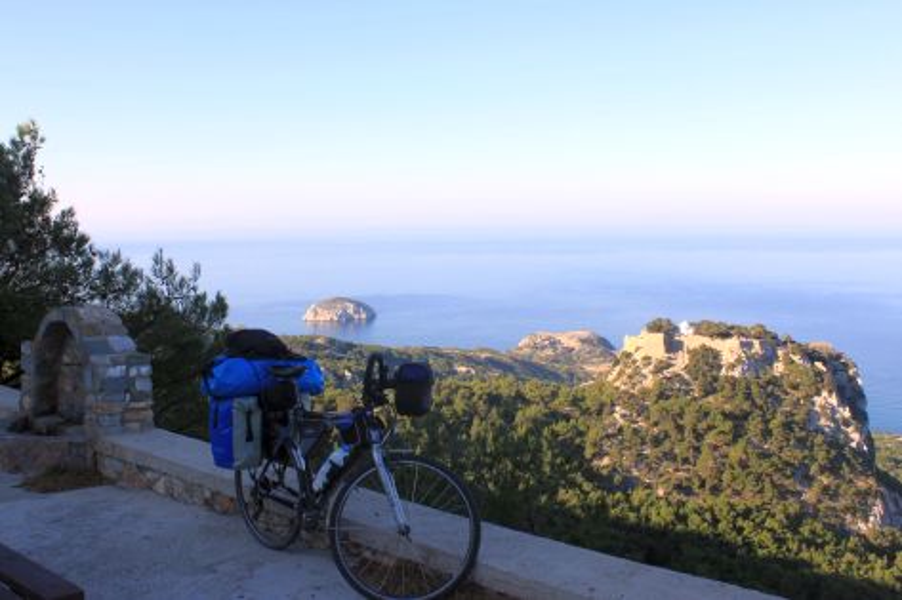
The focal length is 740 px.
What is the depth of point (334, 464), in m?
3.568
